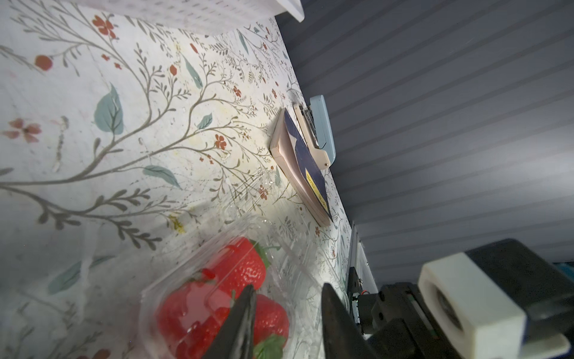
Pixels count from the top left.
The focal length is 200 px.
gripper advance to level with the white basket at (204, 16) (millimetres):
167
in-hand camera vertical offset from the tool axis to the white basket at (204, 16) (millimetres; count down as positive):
-129
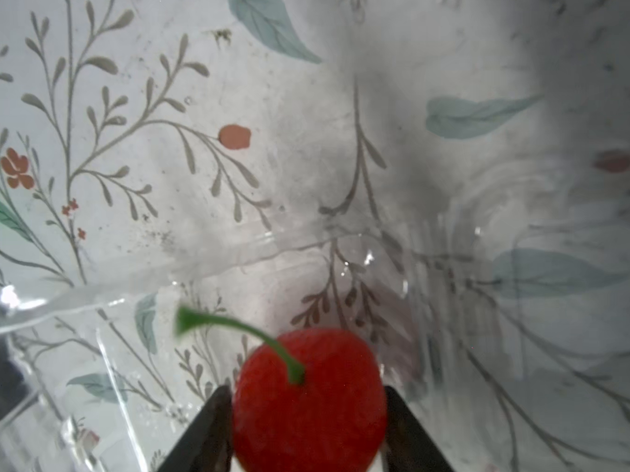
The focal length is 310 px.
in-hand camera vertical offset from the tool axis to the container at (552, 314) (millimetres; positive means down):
-29
